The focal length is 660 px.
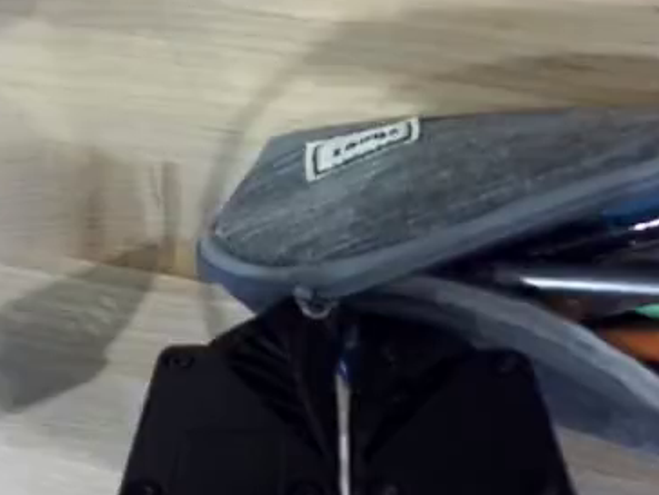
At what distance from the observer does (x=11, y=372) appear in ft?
0.944

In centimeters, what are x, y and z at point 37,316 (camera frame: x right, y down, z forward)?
(-12.4, 2.9, 28.1)

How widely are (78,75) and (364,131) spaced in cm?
12.2

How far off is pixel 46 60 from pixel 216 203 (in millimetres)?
86

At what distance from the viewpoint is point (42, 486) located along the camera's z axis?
0.296m

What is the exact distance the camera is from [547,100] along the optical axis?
0.771 feet

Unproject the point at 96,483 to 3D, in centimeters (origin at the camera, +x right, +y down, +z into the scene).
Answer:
(-10.3, 10.4, 29.1)

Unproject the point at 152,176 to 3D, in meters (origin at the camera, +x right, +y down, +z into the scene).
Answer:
(-0.069, -0.028, 0.263)

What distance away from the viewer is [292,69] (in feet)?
0.812

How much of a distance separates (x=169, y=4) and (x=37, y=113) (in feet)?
0.227

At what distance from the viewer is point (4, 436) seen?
294 millimetres

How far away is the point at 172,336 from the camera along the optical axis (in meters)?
0.273

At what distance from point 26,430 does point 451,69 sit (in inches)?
9.25

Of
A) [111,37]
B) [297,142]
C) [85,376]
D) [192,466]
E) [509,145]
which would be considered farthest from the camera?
[85,376]

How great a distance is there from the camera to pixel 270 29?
246mm

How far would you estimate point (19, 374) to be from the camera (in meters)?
0.287

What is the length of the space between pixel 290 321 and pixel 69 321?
0.144m

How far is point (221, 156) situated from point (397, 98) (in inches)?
2.77

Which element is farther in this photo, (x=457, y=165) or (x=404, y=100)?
(x=404, y=100)

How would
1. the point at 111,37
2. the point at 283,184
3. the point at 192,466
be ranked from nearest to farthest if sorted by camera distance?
1. the point at 192,466
2. the point at 283,184
3. the point at 111,37

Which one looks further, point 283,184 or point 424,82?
point 424,82

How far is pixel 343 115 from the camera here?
247mm

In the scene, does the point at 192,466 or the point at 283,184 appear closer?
the point at 192,466
